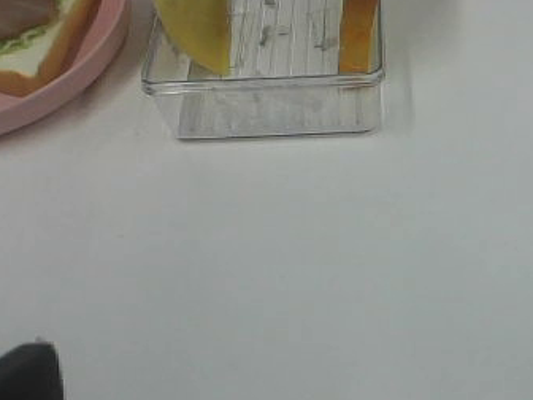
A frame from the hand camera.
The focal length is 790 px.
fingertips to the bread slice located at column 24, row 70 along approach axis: 0.37 metres.
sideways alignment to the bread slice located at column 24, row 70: 0.20 metres left.
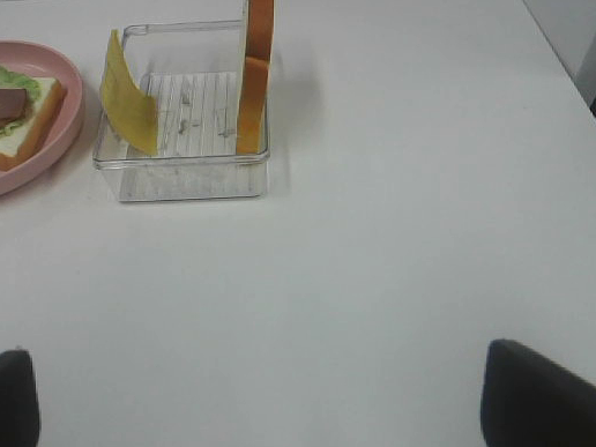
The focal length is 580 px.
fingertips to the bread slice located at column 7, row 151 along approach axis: 0.38 metres.
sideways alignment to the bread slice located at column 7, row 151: 0.20 metres left.
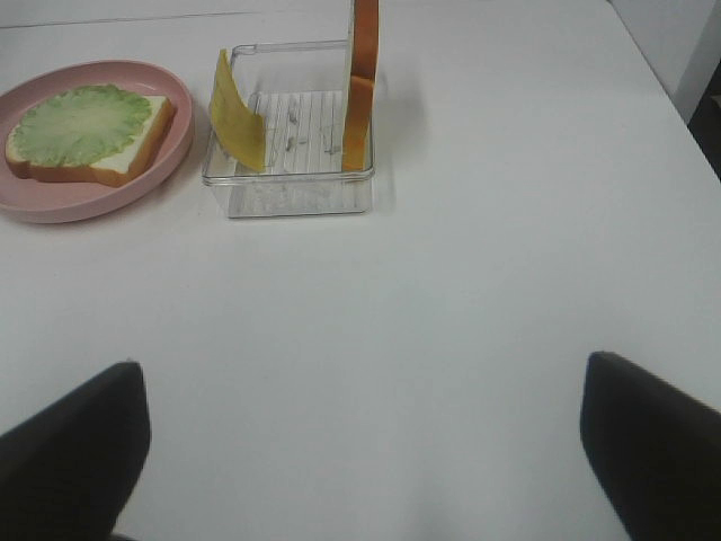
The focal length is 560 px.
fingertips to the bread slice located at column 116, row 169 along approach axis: 0.37 metres.
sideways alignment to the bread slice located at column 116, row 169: 0.20 metres left.
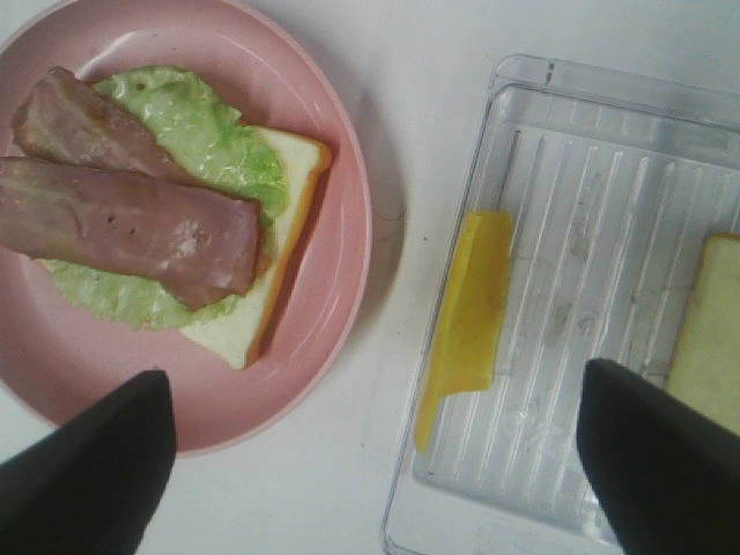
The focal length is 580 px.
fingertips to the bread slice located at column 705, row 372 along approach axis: 0.10 metres.
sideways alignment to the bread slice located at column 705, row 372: 0.14 metres right.
